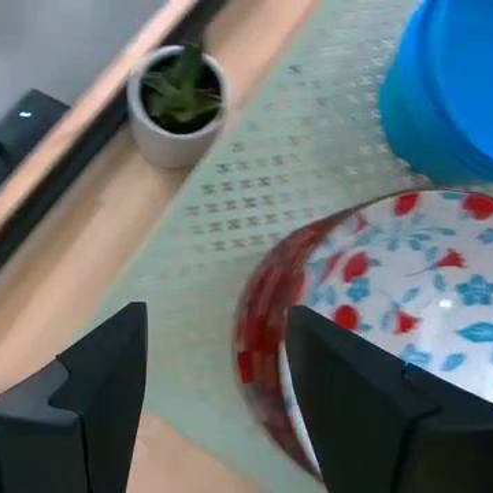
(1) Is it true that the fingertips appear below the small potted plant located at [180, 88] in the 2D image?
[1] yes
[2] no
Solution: [1] yes
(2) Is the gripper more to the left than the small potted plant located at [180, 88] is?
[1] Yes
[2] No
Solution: [2] No
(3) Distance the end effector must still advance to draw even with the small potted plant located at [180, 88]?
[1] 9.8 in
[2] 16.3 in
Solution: [1] 9.8 in
